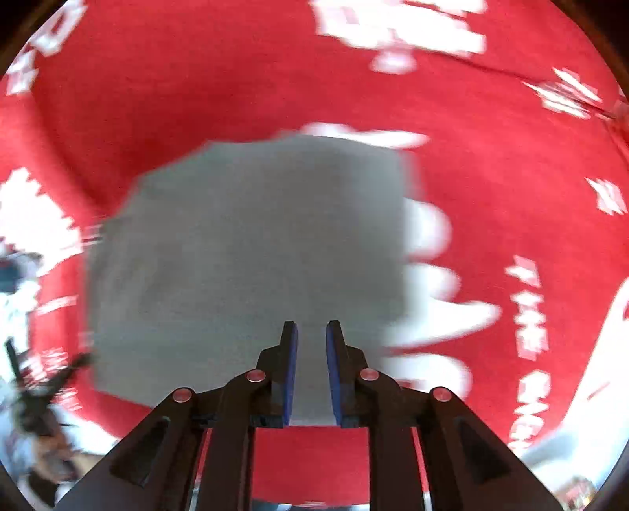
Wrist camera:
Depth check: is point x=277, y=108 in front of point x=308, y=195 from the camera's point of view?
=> No.
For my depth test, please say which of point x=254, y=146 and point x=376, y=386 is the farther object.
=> Point x=254, y=146 is more distant.
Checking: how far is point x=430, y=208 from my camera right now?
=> It's roughly 19 cm from the lens.
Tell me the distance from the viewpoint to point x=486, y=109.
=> About 21 cm from the camera.
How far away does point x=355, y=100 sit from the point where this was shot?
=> Somewhere near 23 cm.
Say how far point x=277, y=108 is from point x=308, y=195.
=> It comes to 14 cm.
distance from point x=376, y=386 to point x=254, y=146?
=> Somewhere around 25 cm.
